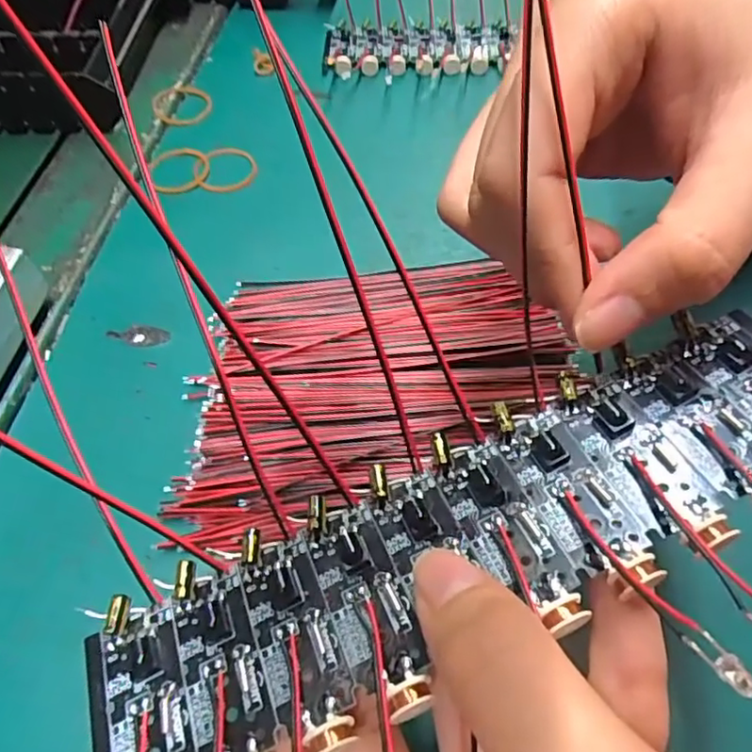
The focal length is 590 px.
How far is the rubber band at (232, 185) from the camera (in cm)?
30.4
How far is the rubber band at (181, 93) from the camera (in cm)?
33.1
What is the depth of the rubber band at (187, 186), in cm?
30.4
